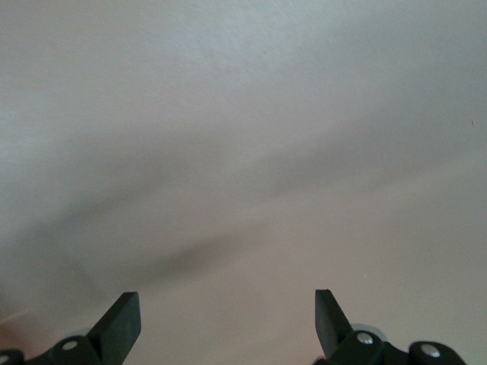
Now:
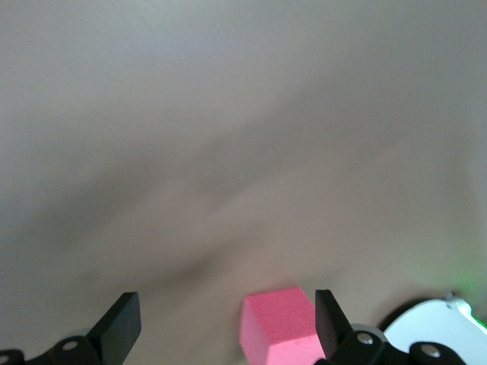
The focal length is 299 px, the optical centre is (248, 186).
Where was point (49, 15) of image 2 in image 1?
[259, 165]
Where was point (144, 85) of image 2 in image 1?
[297, 206]
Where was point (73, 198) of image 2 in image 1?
[235, 267]
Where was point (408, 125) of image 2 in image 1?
[467, 246]
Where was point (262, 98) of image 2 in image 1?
[366, 220]
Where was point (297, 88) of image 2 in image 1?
[391, 215]
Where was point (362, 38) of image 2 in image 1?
[441, 187]
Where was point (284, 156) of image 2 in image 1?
[372, 258]
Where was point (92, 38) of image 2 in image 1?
[277, 178]
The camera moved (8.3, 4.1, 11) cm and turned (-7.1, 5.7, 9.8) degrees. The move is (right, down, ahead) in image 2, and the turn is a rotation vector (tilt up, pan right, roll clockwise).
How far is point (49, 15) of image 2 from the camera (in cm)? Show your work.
Same point in image 1: (259, 165)
Lens distortion: small
With the camera's turn undone = (259, 165) rotated by (7.1, -5.7, -9.8) degrees = (222, 128)
Shift in x = 222 - 49 = 173 px
Pixels from centre = 222 - 248 = -26 px
Depth = (focal length · move right - pixels from centre · move ahead) / shift = (299 · 8.3 - (-26) · 11) / 173 = (2481.7 - (-286)) / 173 = 2767.7 / 173 = 16.0 cm
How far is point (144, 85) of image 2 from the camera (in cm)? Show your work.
Same point in image 1: (297, 206)
Lens distortion: small
With the camera's turn undone = (297, 206) rotated by (7.1, -5.7, -9.8) degrees = (266, 163)
Shift in x = 266 - 144 = 122 px
Pixels from centre = 266 - 248 = 18 px
Depth = (focal length · move right - pixels from centre · move ahead) / shift = (299 · 8.3 - 18 · 11) / 122 = (2481.7 - 198) / 122 = 2283.7 / 122 = 18.7 cm
